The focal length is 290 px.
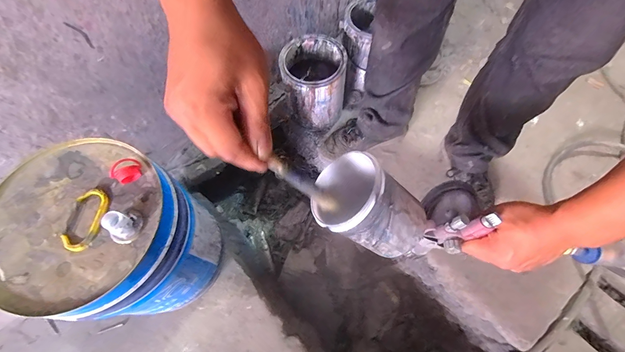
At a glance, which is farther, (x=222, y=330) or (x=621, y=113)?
(x=621, y=113)

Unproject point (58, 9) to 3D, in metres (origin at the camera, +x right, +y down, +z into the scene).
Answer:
(-0.385, -0.252, 0.434)

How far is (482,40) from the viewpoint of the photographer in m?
1.019

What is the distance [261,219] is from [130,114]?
53.3 cm

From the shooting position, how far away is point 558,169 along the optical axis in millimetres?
804

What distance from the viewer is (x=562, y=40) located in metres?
0.444

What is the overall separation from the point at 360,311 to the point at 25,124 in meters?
0.918

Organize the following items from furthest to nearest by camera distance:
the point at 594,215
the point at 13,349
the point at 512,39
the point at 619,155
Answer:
1. the point at 619,155
2. the point at 13,349
3. the point at 512,39
4. the point at 594,215

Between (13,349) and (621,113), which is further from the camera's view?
(621,113)

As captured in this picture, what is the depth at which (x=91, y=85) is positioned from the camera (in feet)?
1.802

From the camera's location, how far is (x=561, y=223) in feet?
1.051

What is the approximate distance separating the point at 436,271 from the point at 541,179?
15.57 inches

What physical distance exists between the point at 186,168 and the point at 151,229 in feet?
1.555

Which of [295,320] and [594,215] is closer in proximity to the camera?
[594,215]

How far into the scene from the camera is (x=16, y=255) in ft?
1.293

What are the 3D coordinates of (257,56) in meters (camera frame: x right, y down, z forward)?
(-0.039, -0.085, 0.206)

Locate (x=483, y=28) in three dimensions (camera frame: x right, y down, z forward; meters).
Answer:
(0.602, -0.518, 1.030)

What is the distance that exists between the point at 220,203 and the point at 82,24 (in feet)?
2.239

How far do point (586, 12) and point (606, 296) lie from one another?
67.1cm

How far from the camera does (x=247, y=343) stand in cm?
65.6

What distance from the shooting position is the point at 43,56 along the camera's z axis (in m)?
0.467

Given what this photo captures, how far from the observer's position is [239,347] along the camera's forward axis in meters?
0.656

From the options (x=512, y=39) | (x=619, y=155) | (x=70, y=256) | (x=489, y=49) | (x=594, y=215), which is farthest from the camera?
(x=489, y=49)
